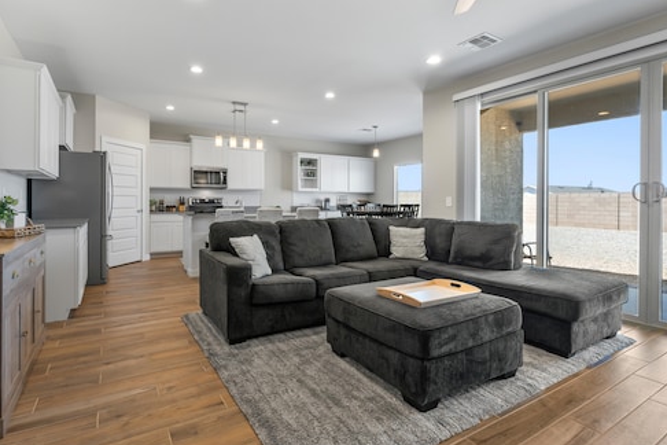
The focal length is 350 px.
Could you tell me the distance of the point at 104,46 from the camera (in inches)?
133

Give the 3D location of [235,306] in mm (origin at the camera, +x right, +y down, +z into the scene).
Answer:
(-767, 642, 2653)

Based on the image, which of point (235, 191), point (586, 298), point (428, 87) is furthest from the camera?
point (235, 191)

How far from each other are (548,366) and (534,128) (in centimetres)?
282

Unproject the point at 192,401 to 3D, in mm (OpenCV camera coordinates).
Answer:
(-796, 996, 1940)

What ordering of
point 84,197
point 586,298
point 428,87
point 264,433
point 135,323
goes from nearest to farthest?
point 264,433 < point 586,298 < point 135,323 < point 84,197 < point 428,87

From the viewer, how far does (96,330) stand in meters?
2.88

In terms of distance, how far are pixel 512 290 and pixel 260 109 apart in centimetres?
479

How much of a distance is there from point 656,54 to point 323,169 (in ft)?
20.7

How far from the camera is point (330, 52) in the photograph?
3.74m

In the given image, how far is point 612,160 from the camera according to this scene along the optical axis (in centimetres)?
365

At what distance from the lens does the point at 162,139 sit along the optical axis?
22.4 ft

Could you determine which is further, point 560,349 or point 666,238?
point 666,238

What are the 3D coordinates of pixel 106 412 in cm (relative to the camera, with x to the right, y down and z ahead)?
(-121, 100, 180)

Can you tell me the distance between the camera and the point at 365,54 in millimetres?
3796

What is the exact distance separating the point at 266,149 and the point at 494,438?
7.41m

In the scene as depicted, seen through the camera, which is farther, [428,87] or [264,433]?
[428,87]

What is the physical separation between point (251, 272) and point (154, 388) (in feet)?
3.35

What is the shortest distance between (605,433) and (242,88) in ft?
16.3

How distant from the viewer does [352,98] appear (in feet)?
17.8

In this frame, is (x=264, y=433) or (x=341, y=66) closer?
(x=264, y=433)

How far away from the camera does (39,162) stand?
2.88m

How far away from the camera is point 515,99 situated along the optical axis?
437 centimetres
